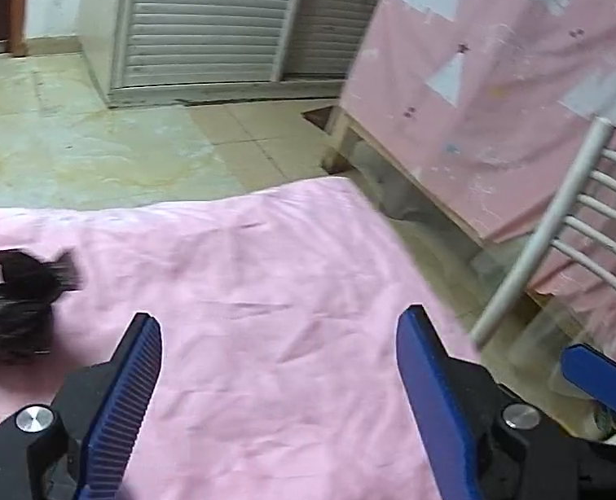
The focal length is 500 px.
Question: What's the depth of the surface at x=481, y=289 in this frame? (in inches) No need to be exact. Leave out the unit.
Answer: 55

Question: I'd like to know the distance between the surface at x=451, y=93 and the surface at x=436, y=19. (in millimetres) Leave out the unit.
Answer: 235

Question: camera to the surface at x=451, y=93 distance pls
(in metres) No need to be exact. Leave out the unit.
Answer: 1.37

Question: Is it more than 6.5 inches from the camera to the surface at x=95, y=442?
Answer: no

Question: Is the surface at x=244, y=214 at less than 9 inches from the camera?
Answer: no

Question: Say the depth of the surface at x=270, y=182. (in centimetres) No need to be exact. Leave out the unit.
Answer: 173

